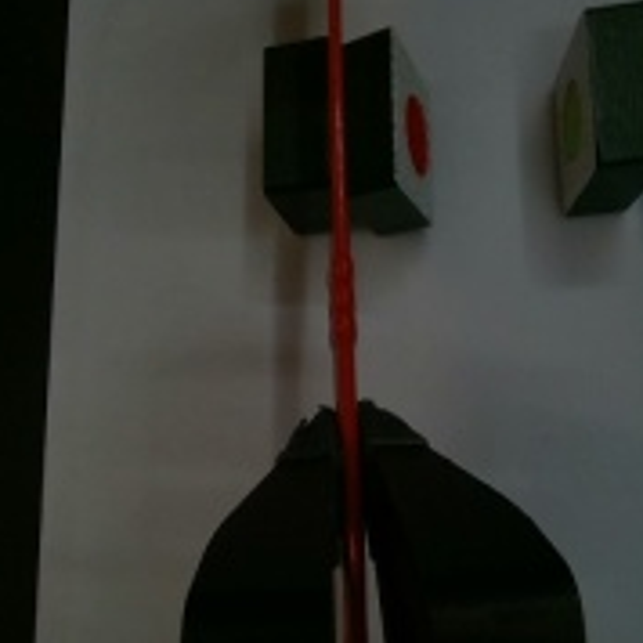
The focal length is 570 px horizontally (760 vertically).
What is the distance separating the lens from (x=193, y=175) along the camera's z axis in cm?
22.5

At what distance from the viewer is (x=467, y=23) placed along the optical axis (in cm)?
21.8

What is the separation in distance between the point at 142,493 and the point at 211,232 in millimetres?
79

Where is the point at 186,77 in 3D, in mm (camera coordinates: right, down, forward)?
(-55, -73, 232)

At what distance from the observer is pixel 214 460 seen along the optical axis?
20.8 centimetres

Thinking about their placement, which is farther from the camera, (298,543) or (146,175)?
(146,175)

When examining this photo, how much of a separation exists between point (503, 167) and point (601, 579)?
112 millimetres

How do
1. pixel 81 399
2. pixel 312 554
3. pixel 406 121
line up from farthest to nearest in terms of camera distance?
pixel 81 399 > pixel 406 121 > pixel 312 554

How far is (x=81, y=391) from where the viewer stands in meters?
0.219

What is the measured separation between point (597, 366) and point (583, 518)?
0.128 ft

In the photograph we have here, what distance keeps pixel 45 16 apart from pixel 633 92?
0.228 m

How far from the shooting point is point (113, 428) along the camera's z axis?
21.5 cm

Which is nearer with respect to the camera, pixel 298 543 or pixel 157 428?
pixel 298 543

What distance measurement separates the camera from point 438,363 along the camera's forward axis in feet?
0.658

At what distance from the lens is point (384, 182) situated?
17.4 cm

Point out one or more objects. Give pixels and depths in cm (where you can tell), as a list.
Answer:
- block (373, 142): 17.6 cm
- knife (341, 269)

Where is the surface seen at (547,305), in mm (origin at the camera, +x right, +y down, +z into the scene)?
(79, -4, 198)

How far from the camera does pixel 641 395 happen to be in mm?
189
